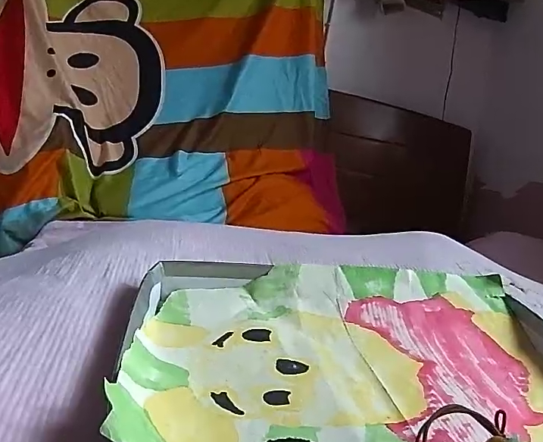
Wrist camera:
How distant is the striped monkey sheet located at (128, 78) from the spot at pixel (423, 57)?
1.12 metres
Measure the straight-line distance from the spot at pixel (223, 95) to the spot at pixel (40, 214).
0.69 metres
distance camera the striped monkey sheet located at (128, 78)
1.45 metres
